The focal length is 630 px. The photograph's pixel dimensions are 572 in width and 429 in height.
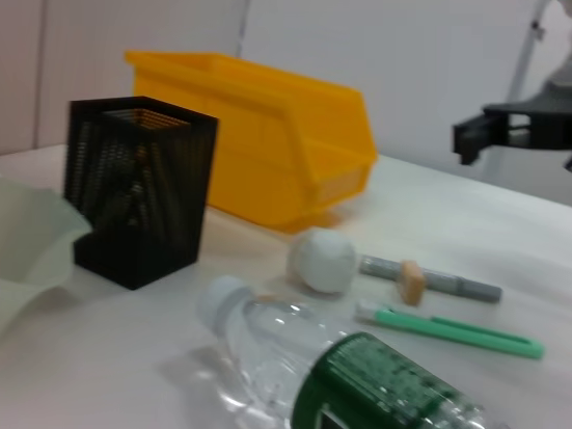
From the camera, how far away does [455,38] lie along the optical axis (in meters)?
0.881

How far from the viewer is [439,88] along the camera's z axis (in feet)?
2.971

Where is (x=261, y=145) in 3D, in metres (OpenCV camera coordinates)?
(-0.021, -0.058, 0.537)

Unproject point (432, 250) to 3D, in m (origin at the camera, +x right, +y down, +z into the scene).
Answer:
(0.135, 0.034, 0.588)

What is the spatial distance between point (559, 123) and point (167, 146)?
0.833 feet

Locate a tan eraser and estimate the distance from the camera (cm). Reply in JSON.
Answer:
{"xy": [410, 282], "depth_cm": 46.4}

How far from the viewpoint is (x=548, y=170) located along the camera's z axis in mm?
2804

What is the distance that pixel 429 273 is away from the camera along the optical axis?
1.648ft

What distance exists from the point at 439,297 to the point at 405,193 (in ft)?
0.904

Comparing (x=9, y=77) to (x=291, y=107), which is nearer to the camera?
(x=291, y=107)

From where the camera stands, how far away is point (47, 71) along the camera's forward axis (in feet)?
2.091

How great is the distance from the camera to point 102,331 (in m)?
0.367

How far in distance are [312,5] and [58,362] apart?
28.70 inches

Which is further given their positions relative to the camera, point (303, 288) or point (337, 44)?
point (337, 44)

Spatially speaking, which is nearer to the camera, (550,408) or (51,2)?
(550,408)

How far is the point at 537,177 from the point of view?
2830 mm

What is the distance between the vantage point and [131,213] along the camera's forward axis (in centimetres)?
40.1

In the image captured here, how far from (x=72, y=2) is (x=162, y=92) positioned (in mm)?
156
